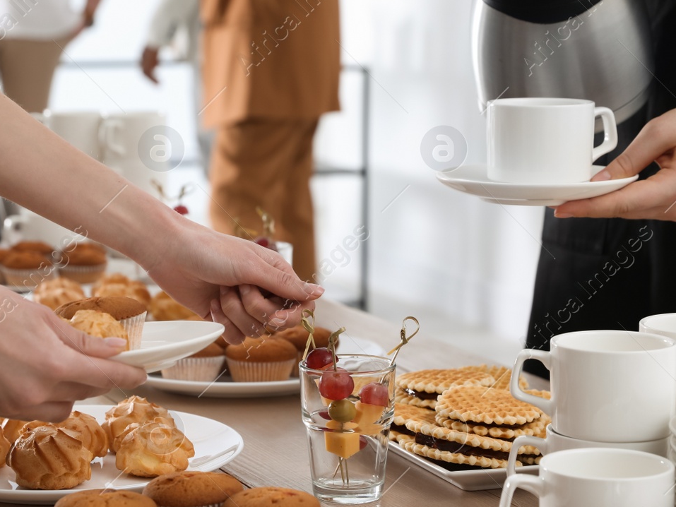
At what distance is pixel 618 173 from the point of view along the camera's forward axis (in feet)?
3.89

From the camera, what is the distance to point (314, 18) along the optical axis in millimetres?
3697

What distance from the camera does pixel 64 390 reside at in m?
0.85

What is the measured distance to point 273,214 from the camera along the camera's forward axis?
12.5ft

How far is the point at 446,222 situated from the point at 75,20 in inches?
83.0

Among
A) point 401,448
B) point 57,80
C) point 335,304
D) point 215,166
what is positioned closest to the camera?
point 401,448

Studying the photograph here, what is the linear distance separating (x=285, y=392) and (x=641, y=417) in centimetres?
61

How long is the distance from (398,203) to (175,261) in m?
4.32

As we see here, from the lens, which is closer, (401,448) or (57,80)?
(401,448)

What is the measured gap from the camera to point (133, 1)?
5387 millimetres

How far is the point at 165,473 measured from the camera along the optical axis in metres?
1.04

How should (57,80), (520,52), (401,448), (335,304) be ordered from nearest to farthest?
(401,448), (520,52), (335,304), (57,80)

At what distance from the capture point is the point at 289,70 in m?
3.69

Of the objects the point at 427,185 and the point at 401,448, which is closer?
the point at 401,448

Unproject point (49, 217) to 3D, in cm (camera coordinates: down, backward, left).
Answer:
(-4, -113, 31)

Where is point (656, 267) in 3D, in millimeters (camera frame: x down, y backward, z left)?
(20, -1544, -454)

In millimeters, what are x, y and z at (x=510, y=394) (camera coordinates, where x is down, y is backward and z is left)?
(148, -1126, -181)

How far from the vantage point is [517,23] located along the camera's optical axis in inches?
52.7

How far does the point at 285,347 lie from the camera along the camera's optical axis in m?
1.42

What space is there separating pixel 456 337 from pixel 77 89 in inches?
87.8

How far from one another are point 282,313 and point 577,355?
0.35 meters

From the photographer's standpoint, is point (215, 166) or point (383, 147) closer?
point (215, 166)

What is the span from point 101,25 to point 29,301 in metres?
4.71
